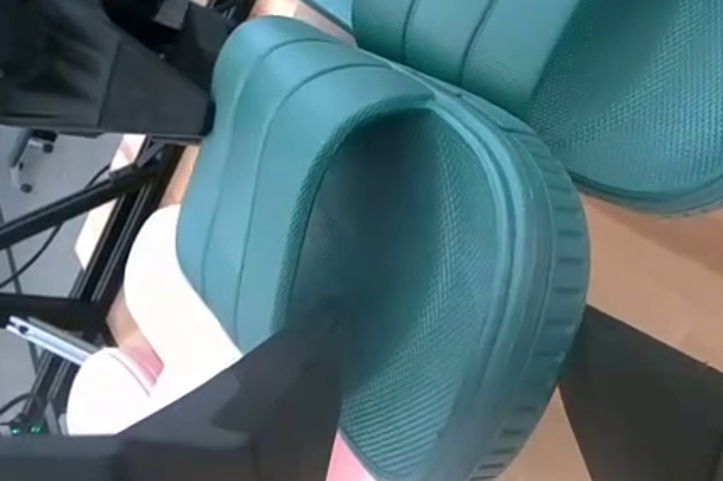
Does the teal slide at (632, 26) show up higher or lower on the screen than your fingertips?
The teal slide at (632, 26) is higher in the photo.
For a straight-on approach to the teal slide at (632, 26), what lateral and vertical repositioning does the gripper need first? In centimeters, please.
In its own frame, the gripper should go toward the teal slide at (632, 26) by 5.7 centimeters right and 5.4 centimeters up.
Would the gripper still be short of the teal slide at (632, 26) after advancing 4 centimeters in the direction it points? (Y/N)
Y
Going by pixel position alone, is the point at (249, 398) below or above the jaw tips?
In the picture, the point at (249, 398) is below the jaw tips.
